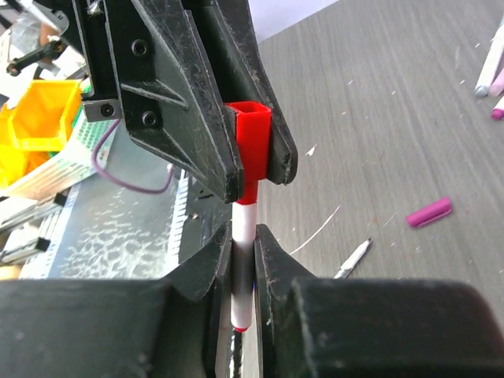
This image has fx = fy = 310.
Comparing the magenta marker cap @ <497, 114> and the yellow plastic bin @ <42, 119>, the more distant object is the yellow plastic bin.
